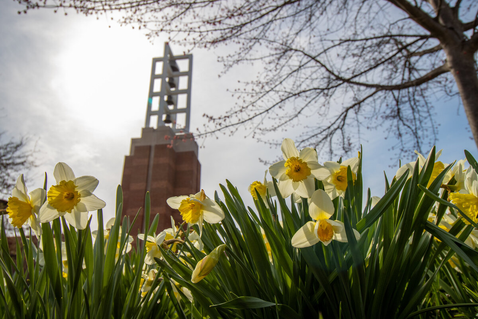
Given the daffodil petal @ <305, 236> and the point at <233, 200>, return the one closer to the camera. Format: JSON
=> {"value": "daffodil petal @ <305, 236>"}
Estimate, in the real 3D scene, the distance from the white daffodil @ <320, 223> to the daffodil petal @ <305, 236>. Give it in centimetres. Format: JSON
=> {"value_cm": 2.6}
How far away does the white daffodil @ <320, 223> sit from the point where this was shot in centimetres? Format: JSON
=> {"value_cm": 51.8}
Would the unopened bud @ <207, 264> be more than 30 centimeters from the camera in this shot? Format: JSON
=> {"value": true}
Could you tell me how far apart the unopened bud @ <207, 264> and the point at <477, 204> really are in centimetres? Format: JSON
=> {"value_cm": 38.1}
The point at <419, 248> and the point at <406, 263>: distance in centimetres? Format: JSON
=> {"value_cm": 2.8}
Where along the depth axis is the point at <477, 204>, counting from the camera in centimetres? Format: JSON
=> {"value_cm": 54.8}
